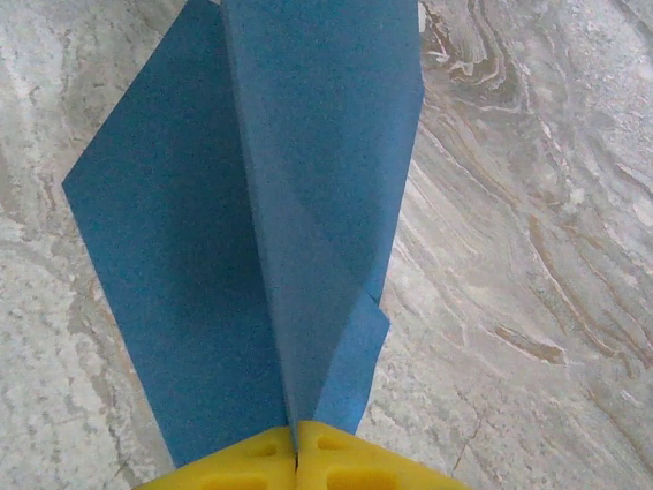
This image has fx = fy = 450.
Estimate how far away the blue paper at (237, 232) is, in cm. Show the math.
True span ≈ 9.1 cm
Endpoints: (82, 232), (393, 232)
Span in pixels = 393 - 82 = 311 px
Depth = focal length × true span / span in pixels = 450 × 9.1 / 311 = 13.2 cm
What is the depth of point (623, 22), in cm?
23.4
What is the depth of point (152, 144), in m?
0.135
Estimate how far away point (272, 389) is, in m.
0.111
